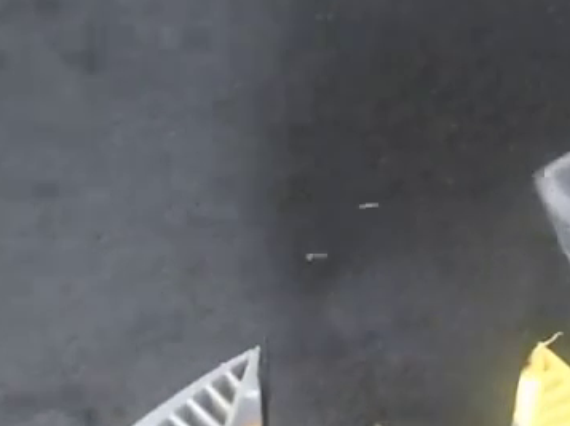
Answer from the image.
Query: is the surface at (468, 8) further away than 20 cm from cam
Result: no
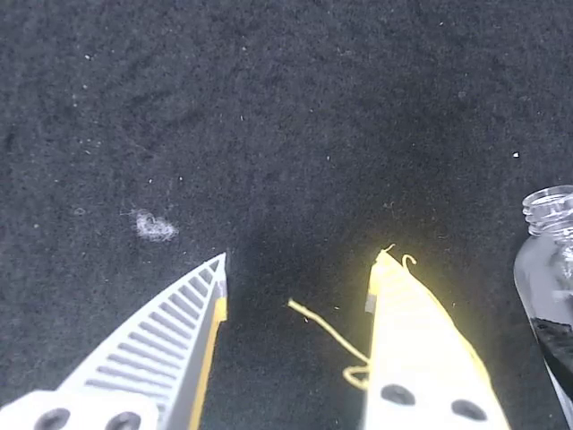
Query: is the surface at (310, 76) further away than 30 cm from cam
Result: no
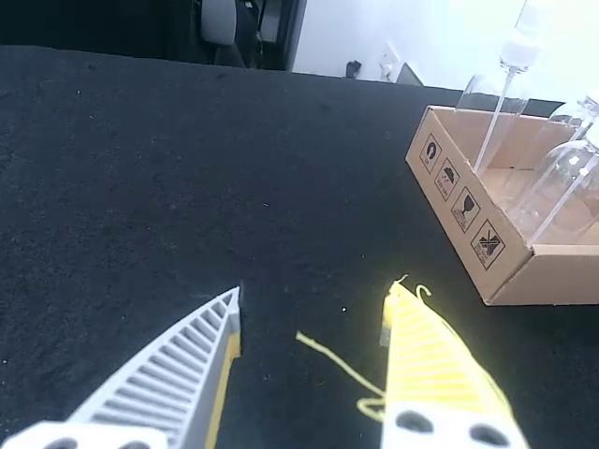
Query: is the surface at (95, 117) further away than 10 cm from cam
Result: yes
